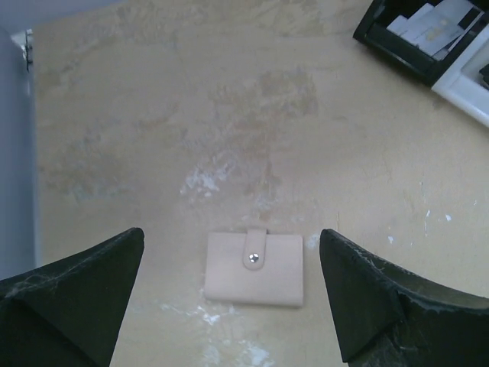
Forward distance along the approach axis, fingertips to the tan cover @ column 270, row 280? 6 centimetres
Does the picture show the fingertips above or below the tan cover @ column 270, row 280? above
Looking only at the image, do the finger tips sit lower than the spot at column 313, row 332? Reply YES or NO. NO
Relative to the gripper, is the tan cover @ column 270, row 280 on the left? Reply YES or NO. NO
